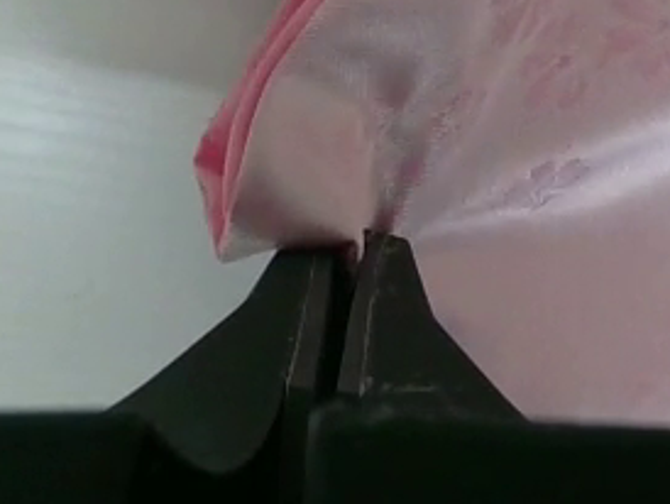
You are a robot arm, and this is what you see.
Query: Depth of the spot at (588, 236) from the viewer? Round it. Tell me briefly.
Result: Somewhere near 7 in.
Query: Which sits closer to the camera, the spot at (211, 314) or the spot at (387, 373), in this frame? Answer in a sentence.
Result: It's the spot at (387, 373).
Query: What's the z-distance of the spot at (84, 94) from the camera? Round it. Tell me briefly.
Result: Around 6 in.
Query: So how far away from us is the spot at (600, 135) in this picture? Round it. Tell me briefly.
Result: About 7 in from the camera.
